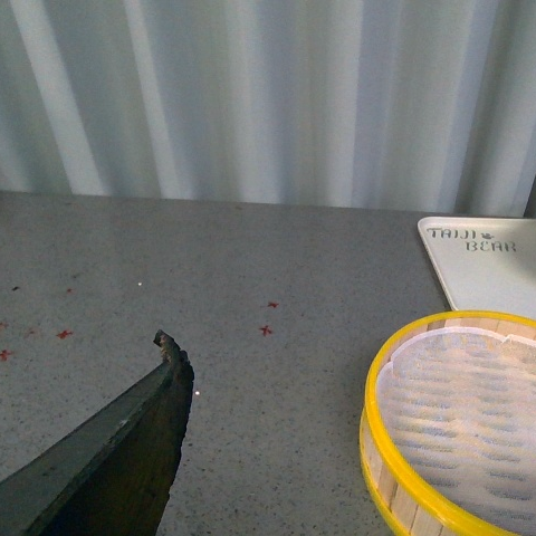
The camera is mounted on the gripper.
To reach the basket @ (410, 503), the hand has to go right.
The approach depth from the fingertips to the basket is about 7.9 cm.
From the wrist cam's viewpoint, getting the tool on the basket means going down.
